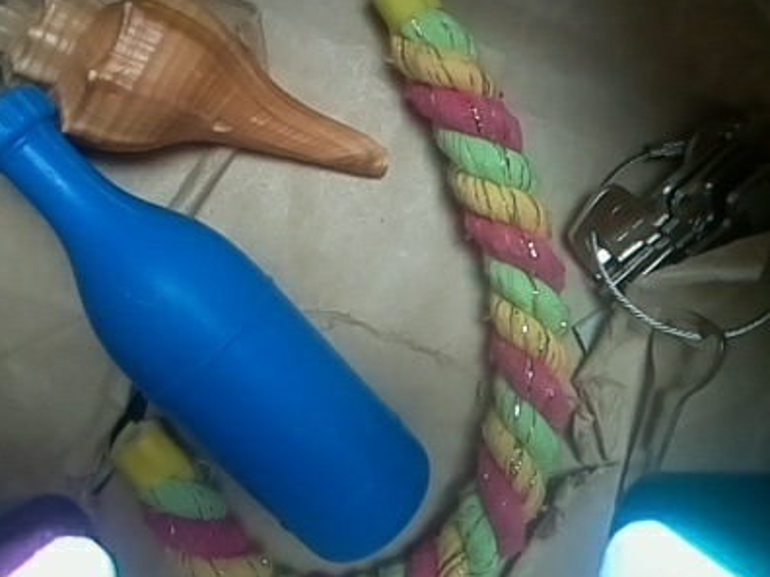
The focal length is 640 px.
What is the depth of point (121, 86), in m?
0.111
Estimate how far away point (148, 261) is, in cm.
11.3
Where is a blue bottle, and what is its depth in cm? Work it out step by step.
Position in the image: (185, 313)
Endpoints: (130, 380), (249, 261)
Size in pixels = √((249 - 130)² + (380 - 261)²) = 168 px
Physical size ≈ 3.2 cm
Distance = focal length × physical size / size in pixels = 640 × 3.2 / 168 = 12.2 cm
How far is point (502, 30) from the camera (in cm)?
13.9
